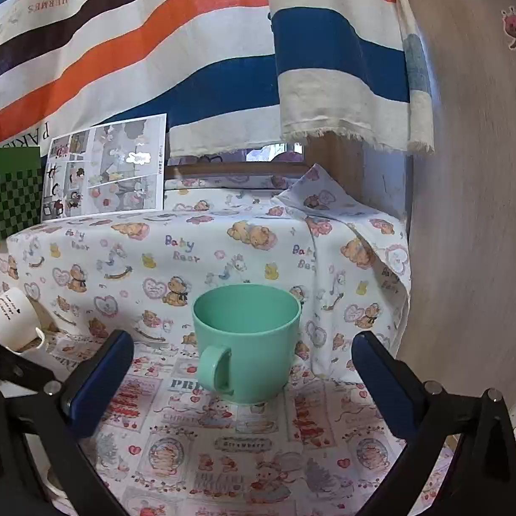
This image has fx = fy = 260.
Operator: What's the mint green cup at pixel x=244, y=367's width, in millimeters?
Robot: 78 millimeters.
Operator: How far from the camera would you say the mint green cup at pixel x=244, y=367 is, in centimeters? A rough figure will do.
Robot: 18 centimeters.
